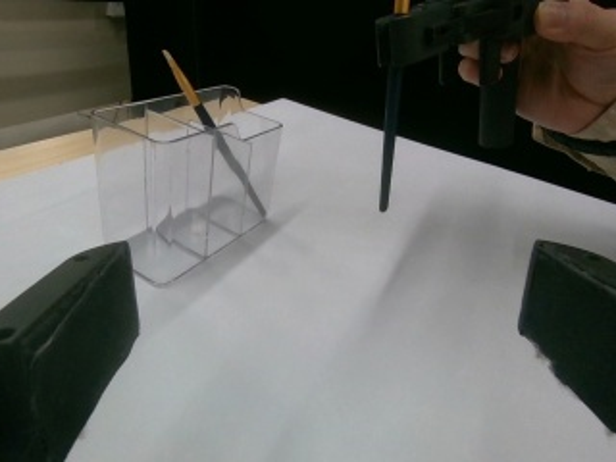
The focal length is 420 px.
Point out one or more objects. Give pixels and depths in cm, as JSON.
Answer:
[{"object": "holder", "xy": [185, 181], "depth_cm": 24.1}]

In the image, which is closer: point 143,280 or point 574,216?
point 143,280

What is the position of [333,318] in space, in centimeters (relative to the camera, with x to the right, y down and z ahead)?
(1.7, 5.7, 27.5)

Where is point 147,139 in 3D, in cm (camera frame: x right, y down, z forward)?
(-8.5, -4.9, 21.7)

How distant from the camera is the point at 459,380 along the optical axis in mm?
250

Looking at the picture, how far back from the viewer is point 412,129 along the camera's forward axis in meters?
0.983

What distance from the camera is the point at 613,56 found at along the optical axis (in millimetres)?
265

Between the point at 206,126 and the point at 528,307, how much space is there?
10.41 inches

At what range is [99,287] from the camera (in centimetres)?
6.9

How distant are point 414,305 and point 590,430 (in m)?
0.117

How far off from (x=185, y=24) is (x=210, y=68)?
0.484 feet

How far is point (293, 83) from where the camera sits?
3.783ft

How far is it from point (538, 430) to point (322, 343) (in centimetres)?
12.4

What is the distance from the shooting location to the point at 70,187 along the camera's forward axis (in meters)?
0.343

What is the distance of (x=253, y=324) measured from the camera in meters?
0.256

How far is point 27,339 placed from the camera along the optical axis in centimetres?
5.2

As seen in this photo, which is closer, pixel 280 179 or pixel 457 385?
pixel 457 385

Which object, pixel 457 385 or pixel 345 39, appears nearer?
pixel 457 385
